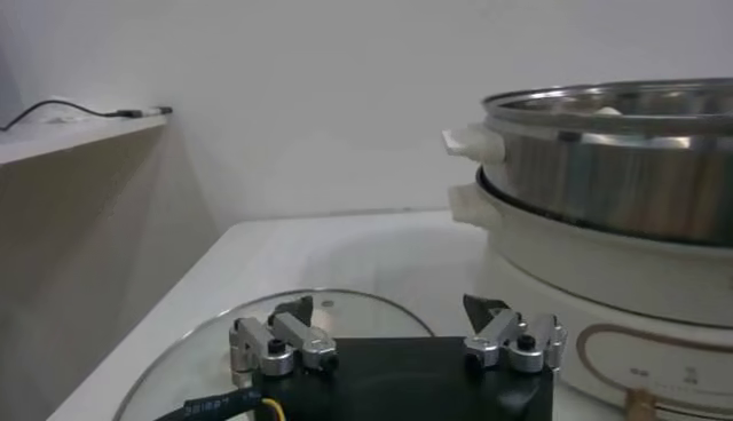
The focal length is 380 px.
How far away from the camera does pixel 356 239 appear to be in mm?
605

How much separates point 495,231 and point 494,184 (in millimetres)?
41

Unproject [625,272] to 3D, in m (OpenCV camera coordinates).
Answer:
(0.166, 0.038, 0.242)

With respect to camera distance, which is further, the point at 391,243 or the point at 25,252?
the point at 25,252

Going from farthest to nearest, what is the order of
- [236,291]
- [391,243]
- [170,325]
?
[391,243] > [236,291] > [170,325]

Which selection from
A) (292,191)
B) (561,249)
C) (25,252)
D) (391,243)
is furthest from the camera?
(25,252)

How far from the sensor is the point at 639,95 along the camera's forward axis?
41.4cm

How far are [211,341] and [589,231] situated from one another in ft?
1.197

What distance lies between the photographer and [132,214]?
73.2cm

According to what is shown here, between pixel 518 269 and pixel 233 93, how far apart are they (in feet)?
1.817

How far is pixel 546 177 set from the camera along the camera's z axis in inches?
10.30

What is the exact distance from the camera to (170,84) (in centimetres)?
64.7

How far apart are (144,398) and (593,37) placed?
754mm

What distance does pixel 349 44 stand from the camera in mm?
612

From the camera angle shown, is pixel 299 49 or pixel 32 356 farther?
pixel 32 356

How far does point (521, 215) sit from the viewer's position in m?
0.282

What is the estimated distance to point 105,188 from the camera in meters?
0.715

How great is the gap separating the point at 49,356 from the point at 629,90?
1210mm

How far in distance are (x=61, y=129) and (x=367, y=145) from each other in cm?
45.3

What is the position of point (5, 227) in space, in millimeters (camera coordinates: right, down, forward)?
(-729, 26, 745)

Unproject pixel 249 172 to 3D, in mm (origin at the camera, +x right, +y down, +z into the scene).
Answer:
(-224, -78, 696)

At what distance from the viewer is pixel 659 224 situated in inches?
8.67

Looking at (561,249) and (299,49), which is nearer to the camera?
(561,249)
